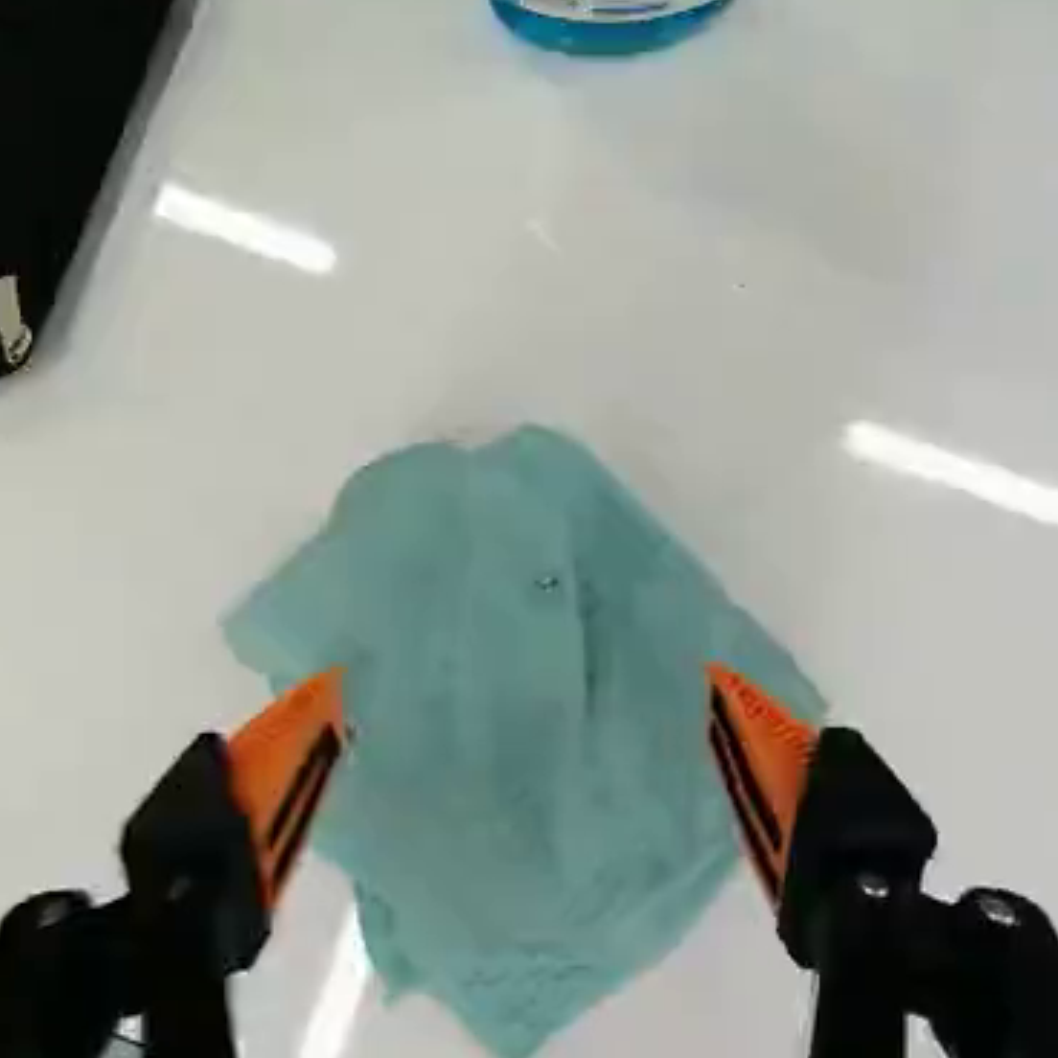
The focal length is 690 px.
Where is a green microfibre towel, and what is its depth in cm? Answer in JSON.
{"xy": [527, 823], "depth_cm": 25.6}
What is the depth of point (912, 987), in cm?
10.2
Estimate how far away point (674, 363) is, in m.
0.301
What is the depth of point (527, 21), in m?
0.295
